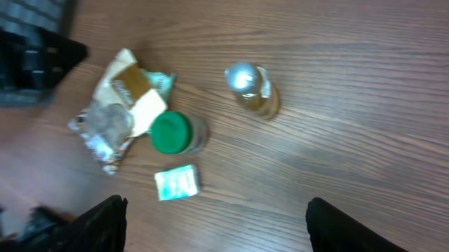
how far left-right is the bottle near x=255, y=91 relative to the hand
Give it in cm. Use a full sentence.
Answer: With respect to the gripper tips, the lateral displacement of the bottle near x=255, y=91 is 3.3 centimeters to the right.
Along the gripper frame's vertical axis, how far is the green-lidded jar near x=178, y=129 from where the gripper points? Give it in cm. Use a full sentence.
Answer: The TCP, moving up or down in the gripper's frame to center on the green-lidded jar near x=178, y=129, needs to go 7.6 centimeters down.
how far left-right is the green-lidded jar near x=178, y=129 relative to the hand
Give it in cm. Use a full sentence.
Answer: With respect to the gripper tips, the lateral displacement of the green-lidded jar near x=178, y=129 is 6.7 centimeters to the left.
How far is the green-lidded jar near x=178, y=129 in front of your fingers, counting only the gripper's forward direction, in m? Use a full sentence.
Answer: Only counting the approach direction, the green-lidded jar near x=178, y=129 is forward of the fingertip plane by 0.236 meters.
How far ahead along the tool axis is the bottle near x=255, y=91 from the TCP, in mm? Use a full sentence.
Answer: Along the gripper's pointing direction, the bottle near x=255, y=91 lies ahead of the fingertips by 162 millimeters.
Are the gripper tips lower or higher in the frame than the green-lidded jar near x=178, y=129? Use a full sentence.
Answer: In the frame, the gripper tips appear lower than the green-lidded jar near x=178, y=129.
